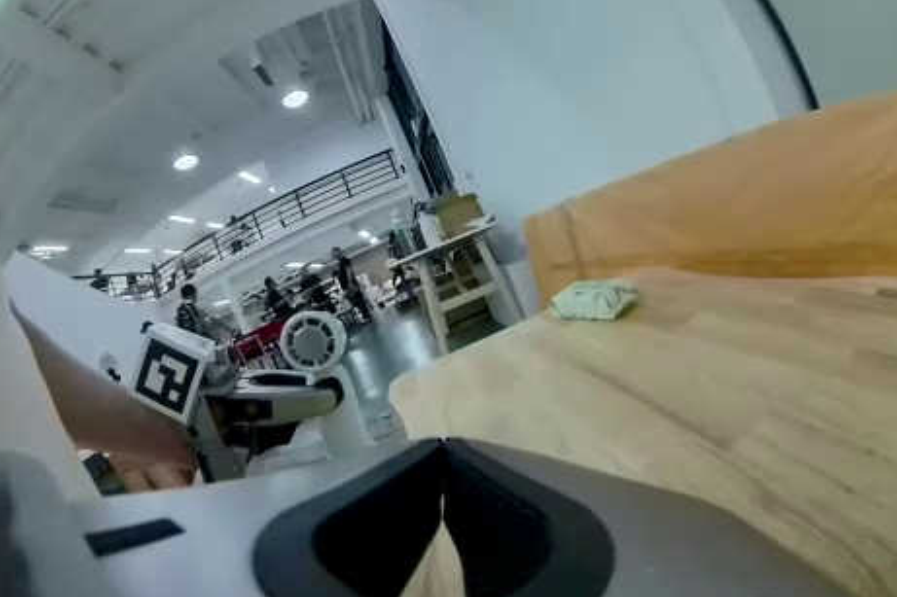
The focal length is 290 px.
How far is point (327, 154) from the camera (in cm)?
530.9
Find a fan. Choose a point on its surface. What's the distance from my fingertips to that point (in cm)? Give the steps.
Where the fingertips would meet: pixel (430, 437), depth: about 10.7 cm
Fan: pixel (312, 343), depth: about 25.9 cm
Ahead = object depth - fingertip depth = 25.9 - 10.7 = 15.2 cm
Right of the fingertips: about -12.0 cm
Down from the fingertips: about -1.2 cm
Total distance = sqrt(ahead^2 + right^2 + down^2) = sqrt(15.2^2 + (-12.0)^2 + (-1.2)^2) = 19.4 cm
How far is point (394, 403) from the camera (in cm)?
59.7
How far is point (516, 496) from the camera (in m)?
0.062
